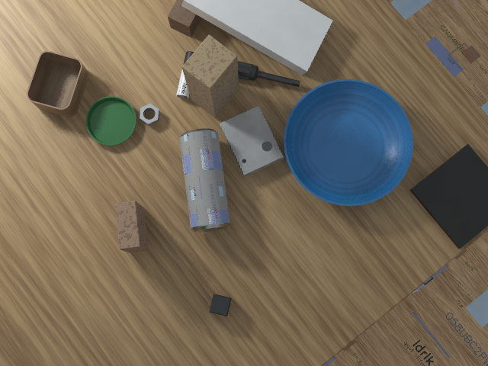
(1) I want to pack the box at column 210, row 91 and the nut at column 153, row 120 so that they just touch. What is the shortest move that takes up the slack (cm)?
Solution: 5
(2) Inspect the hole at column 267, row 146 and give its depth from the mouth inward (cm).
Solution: 1
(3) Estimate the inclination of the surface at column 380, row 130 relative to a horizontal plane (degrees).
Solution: 27
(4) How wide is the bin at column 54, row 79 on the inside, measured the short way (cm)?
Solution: 6
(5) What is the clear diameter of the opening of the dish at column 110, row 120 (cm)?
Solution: 7
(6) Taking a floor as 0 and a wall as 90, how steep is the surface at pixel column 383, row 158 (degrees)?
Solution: 30
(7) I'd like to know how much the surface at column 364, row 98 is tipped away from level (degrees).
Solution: 41
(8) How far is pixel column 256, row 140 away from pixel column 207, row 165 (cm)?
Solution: 9
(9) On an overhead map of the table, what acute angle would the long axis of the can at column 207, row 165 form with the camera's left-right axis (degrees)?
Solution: 82
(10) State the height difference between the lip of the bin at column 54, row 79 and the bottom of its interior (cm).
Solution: 4
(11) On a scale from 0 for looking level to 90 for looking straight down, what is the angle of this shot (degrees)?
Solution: 81
